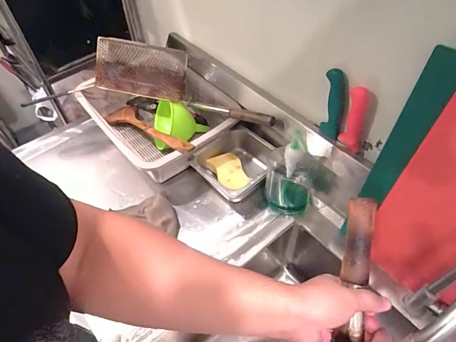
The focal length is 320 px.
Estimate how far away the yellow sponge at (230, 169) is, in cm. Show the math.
Edge pixels: (219, 154), (237, 189)
Physical span ≈ 9.1 cm
Span in pixels = √((237 − 219)² + (189 − 154)²) = 39 px
Distance = focal length × physical span / span in pixels = 320 × 9.1 / 39 = 74.7 cm
